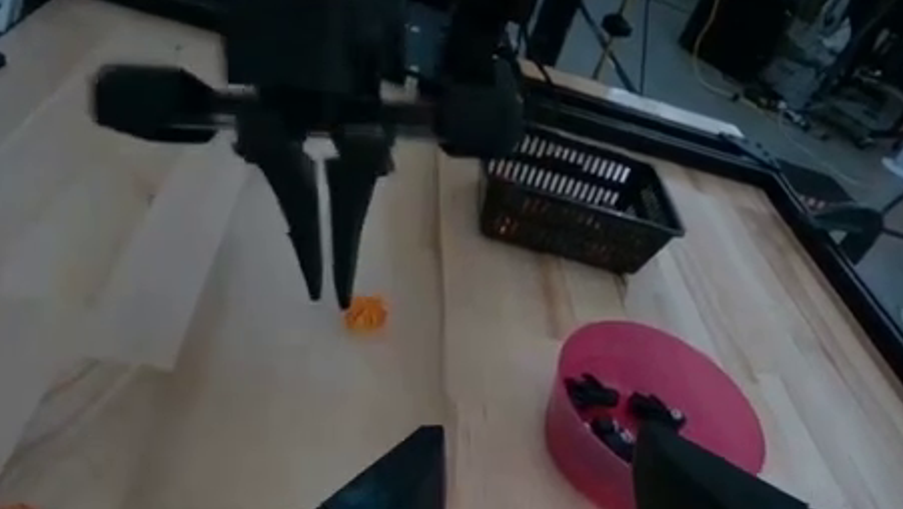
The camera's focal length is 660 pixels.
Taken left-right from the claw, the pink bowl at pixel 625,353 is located 7.9 centimetres right.
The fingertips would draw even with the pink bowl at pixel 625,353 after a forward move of 26.8 centimetres.
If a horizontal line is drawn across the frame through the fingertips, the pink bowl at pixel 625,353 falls above it.
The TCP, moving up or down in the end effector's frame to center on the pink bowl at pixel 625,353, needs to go 9.0 centimetres down.
